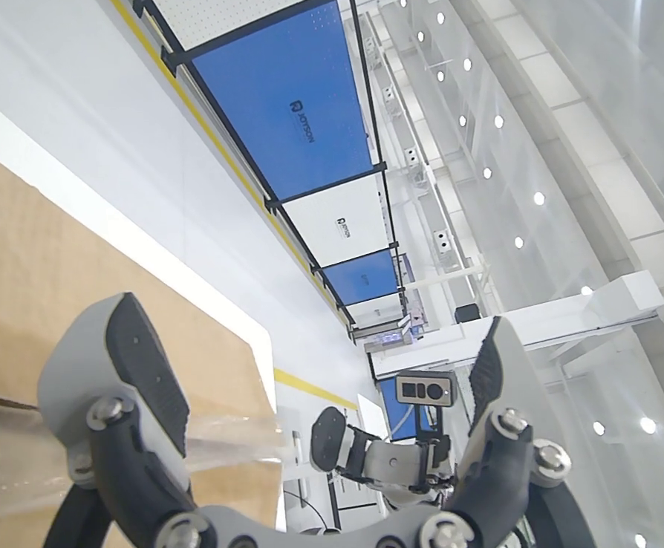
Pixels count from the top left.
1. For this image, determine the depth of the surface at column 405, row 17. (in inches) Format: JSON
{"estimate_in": 290.7}
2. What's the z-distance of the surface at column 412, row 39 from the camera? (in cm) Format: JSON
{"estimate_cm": 742.9}
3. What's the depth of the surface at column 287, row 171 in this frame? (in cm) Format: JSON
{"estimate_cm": 306.1}
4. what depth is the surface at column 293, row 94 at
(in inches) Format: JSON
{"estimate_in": 98.5}
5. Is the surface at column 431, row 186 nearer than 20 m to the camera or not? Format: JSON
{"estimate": true}
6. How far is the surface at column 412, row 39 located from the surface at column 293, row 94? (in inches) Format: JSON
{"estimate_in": 248.6}
